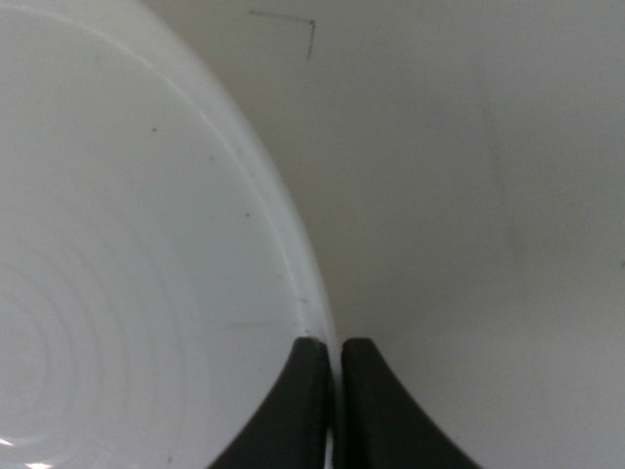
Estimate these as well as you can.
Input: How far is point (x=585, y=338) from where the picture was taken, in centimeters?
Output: 13.5 centimetres.
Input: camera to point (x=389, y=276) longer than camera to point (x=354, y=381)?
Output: Yes.
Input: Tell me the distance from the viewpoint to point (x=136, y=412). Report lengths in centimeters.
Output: 14.1 centimetres.
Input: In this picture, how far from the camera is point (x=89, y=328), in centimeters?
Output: 13.9 centimetres.
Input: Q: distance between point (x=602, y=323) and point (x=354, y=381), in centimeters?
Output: 6.7 centimetres.
